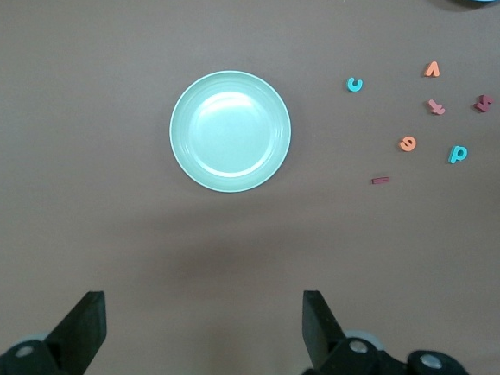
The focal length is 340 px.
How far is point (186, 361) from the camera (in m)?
0.623
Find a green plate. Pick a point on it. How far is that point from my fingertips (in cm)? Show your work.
Where the fingertips would meet: pixel (205, 298), depth ≈ 16.4 cm
Green plate: pixel (230, 123), depth ≈ 56.1 cm
Ahead = object depth − fingertip depth = 56.1 − 16.4 = 39.7 cm
Right of the fingertips ≈ 1.7 cm
Down from the fingertips ≈ -14.2 cm
Distance = √(ahead² + right² + down²) = √(39.7² + 1.7² + (-14.2)²) = 42.2 cm
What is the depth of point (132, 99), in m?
0.560
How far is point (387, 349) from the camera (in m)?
0.628
